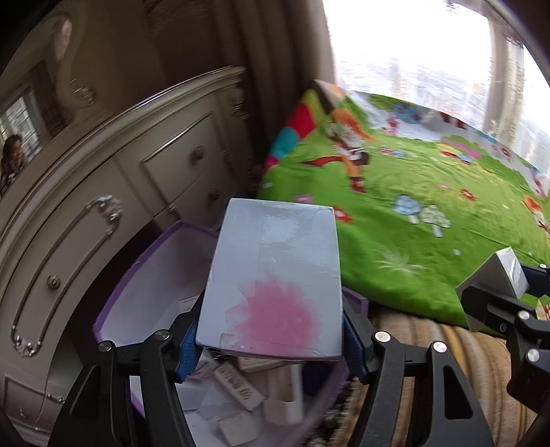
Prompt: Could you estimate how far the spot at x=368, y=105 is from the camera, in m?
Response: Roughly 0.497 m

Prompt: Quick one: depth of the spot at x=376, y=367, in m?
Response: Roughly 0.061 m

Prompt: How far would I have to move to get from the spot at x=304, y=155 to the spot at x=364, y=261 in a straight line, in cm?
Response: Roughly 21.0 cm

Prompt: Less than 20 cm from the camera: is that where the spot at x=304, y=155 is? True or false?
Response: False

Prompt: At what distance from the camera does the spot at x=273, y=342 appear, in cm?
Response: Roughly 8.4 cm

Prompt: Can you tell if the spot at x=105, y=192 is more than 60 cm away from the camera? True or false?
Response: False

